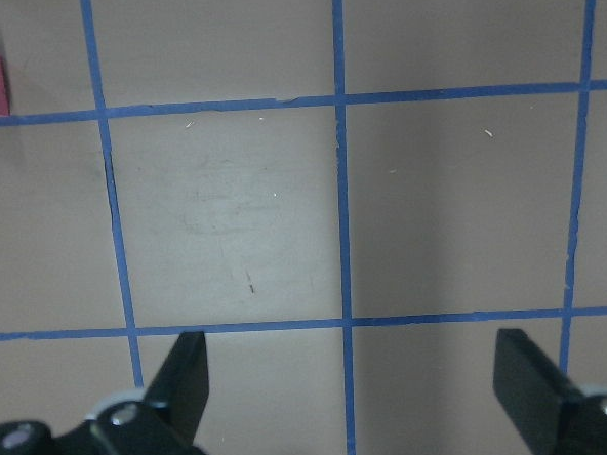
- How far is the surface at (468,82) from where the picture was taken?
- 468 mm
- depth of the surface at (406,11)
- 457 mm
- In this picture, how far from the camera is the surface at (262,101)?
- 474 mm
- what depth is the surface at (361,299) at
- 505 mm
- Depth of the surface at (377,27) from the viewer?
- 460 mm
